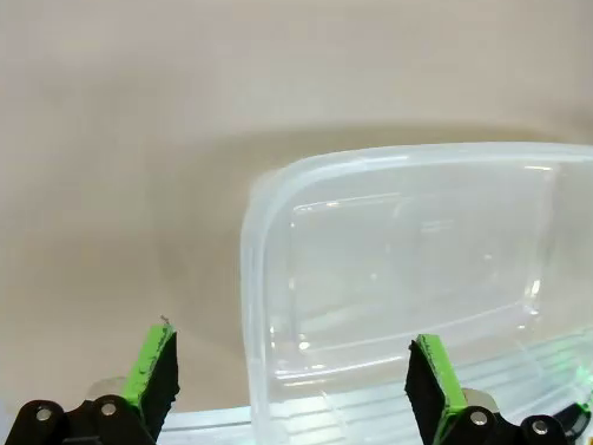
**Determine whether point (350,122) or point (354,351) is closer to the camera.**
point (350,122)

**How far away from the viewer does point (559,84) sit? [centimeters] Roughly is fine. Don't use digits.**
thirty-two centimetres

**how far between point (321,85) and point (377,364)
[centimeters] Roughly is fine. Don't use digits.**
twenty-two centimetres

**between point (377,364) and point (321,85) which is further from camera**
point (377,364)

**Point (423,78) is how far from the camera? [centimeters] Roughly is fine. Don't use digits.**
twenty-eight centimetres

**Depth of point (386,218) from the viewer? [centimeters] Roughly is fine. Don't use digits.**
thirty centimetres

